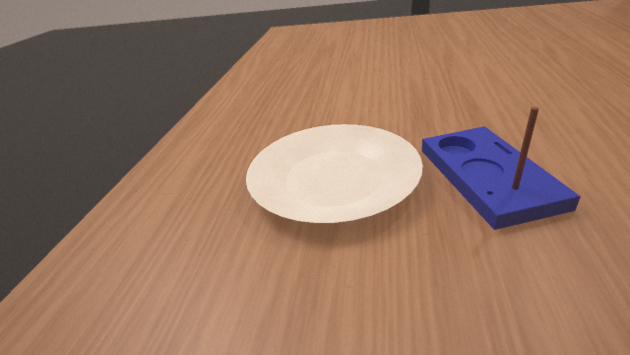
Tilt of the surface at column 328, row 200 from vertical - 90 degrees
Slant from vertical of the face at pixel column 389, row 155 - 68 degrees
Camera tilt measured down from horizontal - 34 degrees
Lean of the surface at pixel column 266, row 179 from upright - 70 degrees
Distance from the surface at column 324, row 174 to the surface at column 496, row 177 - 6 inches
